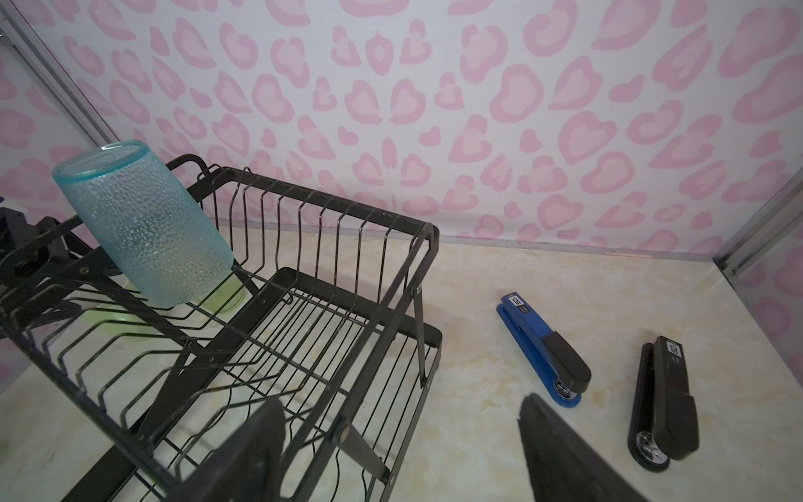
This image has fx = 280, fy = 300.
Q: Putting the black stapler at (x=665, y=434) into the spot the translucent blue dimpled tumbler at (x=154, y=232) currently occupies means moving it which way in the image, right or left?
A: left
Q: Making a two-panel strip of the black stapler at (x=665, y=434) and the translucent blue dimpled tumbler at (x=154, y=232) arranged as they are in the photo, which panel goes on the left, the translucent blue dimpled tumbler at (x=154, y=232) or the black stapler at (x=665, y=434)?
A: the translucent blue dimpled tumbler
